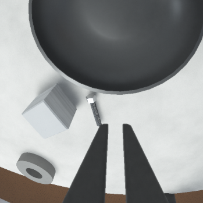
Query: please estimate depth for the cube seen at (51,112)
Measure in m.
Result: 0.133 m
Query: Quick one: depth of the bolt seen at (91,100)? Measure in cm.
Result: 15.3 cm
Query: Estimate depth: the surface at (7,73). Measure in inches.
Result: 6.3 in
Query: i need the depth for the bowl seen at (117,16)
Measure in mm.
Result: 114 mm
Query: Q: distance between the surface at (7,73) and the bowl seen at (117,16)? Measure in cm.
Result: 13.9 cm
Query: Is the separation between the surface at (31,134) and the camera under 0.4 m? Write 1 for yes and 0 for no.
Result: 1
